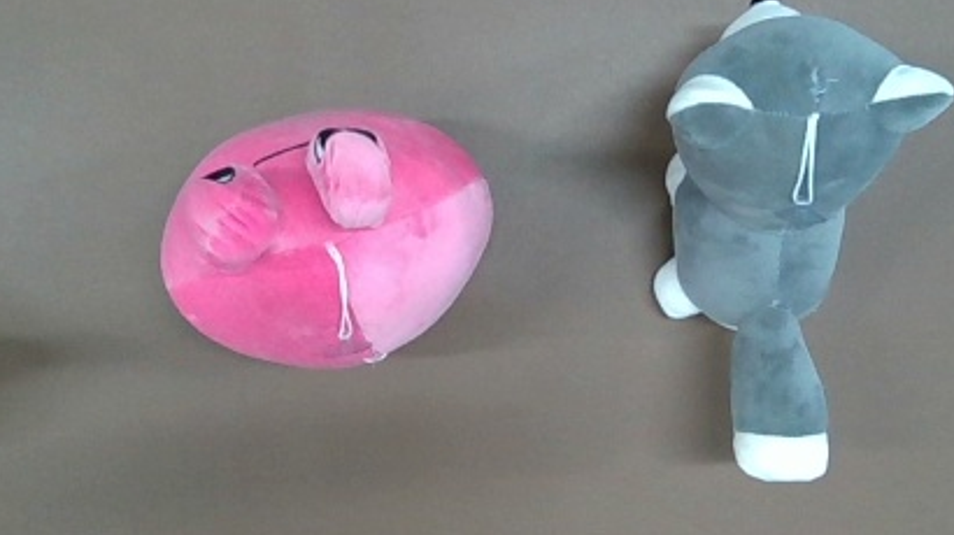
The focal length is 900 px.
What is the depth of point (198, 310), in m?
0.484
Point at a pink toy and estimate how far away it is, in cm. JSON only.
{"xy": [329, 231], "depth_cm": 44.0}
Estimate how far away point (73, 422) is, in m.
0.615
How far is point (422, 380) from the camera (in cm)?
61.2
